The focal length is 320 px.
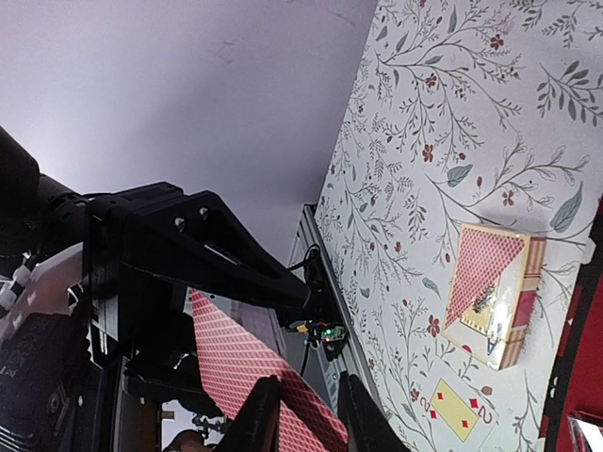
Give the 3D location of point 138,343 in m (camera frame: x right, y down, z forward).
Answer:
(-0.093, 0.067, 0.157)

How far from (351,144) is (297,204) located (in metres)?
0.243

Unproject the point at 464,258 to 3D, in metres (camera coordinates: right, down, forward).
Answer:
(0.117, 0.025, 0.214)

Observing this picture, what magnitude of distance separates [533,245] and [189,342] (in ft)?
0.709

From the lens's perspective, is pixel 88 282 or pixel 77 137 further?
pixel 77 137

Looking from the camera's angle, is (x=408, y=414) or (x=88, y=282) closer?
(x=88, y=282)

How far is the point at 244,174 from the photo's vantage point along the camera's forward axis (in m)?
0.608

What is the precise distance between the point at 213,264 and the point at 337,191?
39.9 centimetres

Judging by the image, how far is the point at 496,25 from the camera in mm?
194

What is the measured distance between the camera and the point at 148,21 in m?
0.391

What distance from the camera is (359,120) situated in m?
0.443

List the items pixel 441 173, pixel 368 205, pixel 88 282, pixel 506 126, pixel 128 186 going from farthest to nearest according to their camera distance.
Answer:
1. pixel 128 186
2. pixel 368 205
3. pixel 441 173
4. pixel 506 126
5. pixel 88 282

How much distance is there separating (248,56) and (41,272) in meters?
0.469

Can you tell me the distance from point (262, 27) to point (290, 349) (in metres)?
0.643

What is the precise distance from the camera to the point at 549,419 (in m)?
0.132

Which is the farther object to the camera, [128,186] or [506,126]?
[128,186]

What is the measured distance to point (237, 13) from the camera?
0.417m

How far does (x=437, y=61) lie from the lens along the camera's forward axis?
0.893ft

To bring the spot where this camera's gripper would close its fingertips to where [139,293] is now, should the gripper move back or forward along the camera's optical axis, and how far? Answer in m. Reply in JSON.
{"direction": "forward", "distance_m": 0.046}

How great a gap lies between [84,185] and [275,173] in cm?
39.7

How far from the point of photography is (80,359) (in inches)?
3.87

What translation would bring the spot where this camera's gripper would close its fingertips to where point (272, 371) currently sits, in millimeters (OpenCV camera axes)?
(-11, -4, 4)

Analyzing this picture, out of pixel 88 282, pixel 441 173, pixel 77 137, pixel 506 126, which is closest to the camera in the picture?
pixel 88 282

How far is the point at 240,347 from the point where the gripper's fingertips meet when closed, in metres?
0.030

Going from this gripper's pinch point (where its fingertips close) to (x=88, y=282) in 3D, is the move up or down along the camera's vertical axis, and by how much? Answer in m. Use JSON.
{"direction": "up", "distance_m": 0.025}

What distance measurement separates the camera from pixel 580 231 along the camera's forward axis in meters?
0.138

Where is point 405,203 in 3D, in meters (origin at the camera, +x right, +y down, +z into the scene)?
(0.107, -0.022, 0.325)
